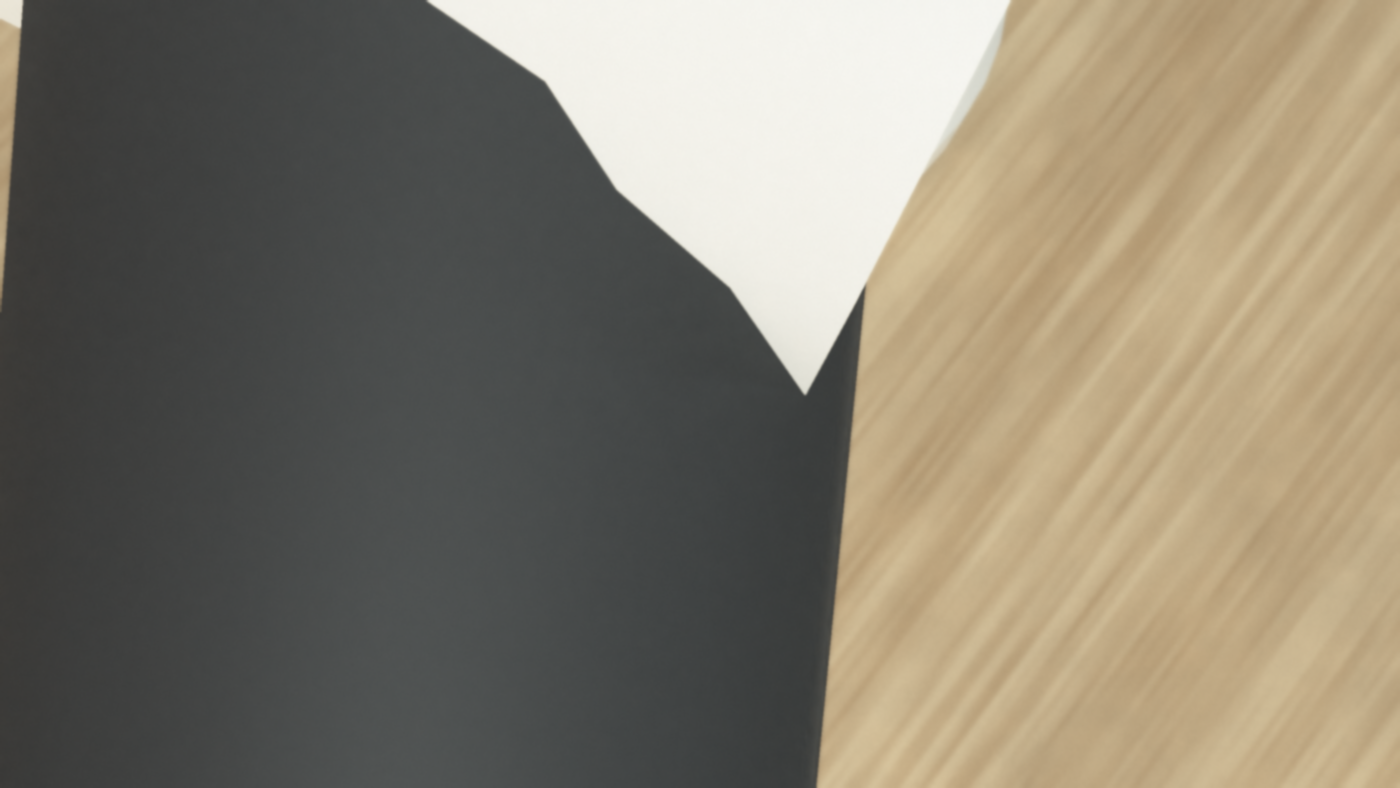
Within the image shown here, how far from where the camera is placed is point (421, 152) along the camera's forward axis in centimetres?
16.2

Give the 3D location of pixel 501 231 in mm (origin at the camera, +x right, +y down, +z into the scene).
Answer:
(-15, -12, 163)

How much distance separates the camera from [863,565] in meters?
0.568

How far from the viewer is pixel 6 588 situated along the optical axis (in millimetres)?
180

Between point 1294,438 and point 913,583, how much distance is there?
0.360 ft

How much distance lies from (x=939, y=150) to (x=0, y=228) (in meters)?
0.246

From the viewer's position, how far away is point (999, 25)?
1.839 ft

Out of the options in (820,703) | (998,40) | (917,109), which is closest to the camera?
(917,109)

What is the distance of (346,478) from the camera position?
16.4cm

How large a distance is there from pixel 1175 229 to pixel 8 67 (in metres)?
0.314

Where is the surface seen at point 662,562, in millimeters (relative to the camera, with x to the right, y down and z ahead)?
(-3, 13, 172)

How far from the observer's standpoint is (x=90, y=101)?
171mm

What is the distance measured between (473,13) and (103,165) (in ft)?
0.106

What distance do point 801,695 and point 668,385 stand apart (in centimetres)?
3.4

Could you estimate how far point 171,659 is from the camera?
16.8 centimetres

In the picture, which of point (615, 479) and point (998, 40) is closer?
point (615, 479)

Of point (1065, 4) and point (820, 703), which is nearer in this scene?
point (820, 703)

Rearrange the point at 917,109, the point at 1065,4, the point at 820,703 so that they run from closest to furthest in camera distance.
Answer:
the point at 917,109 < the point at 820,703 < the point at 1065,4

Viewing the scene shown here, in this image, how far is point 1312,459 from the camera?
1.899ft

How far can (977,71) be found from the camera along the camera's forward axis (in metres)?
0.556

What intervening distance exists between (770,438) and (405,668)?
3.6 cm

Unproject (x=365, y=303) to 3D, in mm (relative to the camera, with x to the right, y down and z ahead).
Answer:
(-25, -7, 163)
